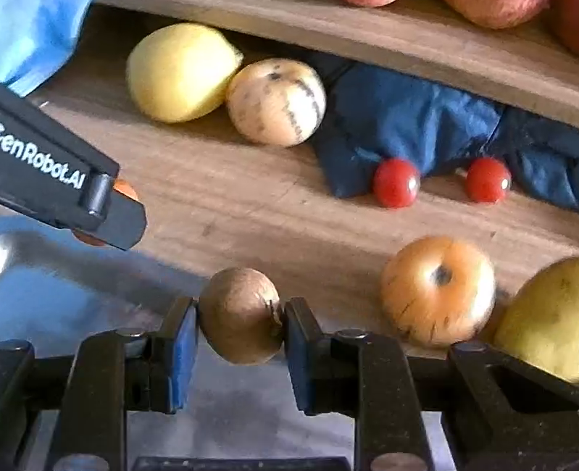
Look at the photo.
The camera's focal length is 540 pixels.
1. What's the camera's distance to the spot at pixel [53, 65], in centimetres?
30.2
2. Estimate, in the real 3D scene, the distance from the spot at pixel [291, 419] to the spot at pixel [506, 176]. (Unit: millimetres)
169
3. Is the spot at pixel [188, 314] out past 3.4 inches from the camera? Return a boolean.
True
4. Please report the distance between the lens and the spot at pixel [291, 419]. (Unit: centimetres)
20.5
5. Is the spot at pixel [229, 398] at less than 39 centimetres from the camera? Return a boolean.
True
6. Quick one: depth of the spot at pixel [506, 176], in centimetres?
27.5
